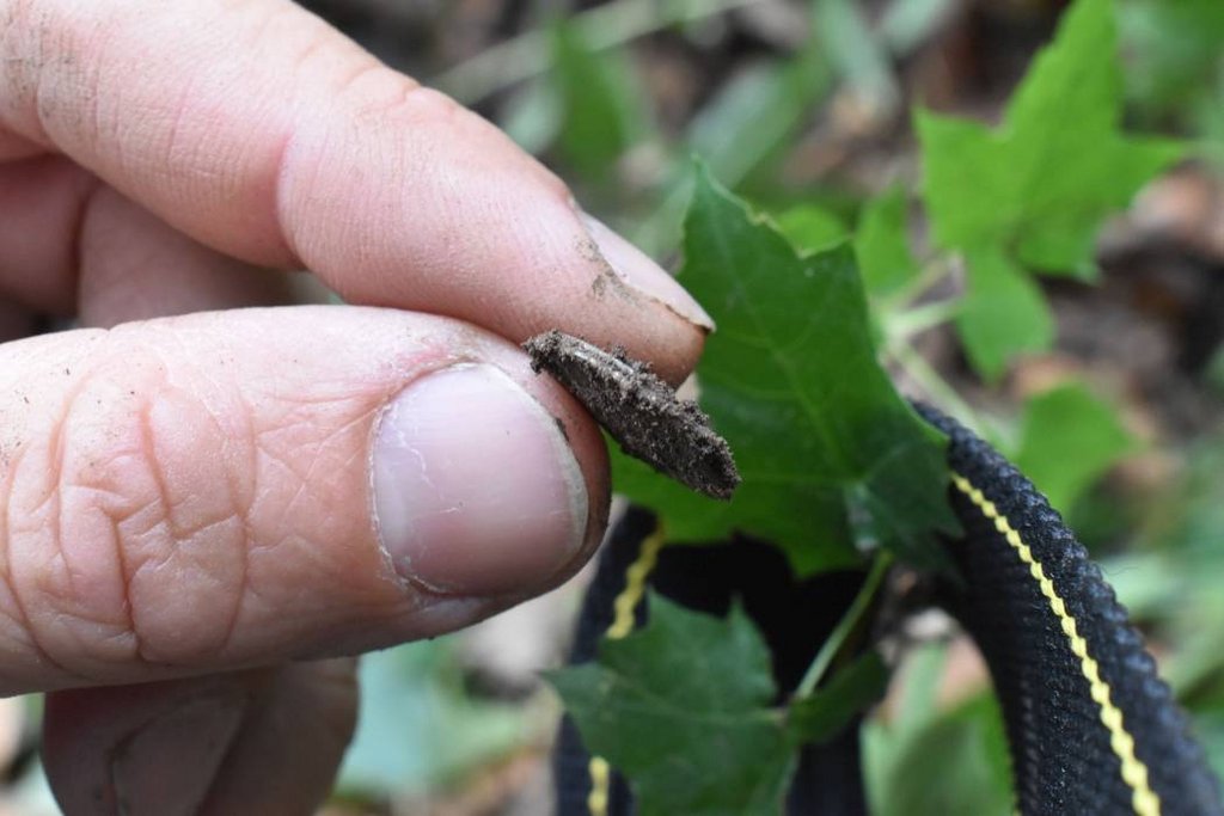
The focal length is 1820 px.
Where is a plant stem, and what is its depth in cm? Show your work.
Location: (844, 627)
Edges: (799, 699), (888, 554)
Apparent size = sqrt((888 - 799)^2 + (699 - 554)^2) = 170 px
True size ≈ 1.3 cm
Depth = focal length * true size / apparent size = 1820 * 1.3 / 170 = 13.9 cm
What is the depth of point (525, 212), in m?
0.136
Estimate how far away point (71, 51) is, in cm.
14.3
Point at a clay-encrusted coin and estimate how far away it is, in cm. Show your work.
Location: (641, 411)
Edges: (538, 336), (735, 485)
Apparent size = sqrt((735 - 538)^2 + (485 - 336)^2) = 247 px
True size ≈ 1.7 cm
Depth = focal length * true size / apparent size = 1820 * 1.7 / 247 = 12.5 cm
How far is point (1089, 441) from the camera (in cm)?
16.6
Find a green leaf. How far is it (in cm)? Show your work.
Location: (797, 403)
Edges: (702, 171), (856, 560)
Apparent size = sqrt((856 - 702)^2 + (560 - 171)^2) = 418 px
True size ≈ 3.0 cm
Depth = focal length * true size / apparent size = 1820 * 3.0 / 418 = 13.1 cm
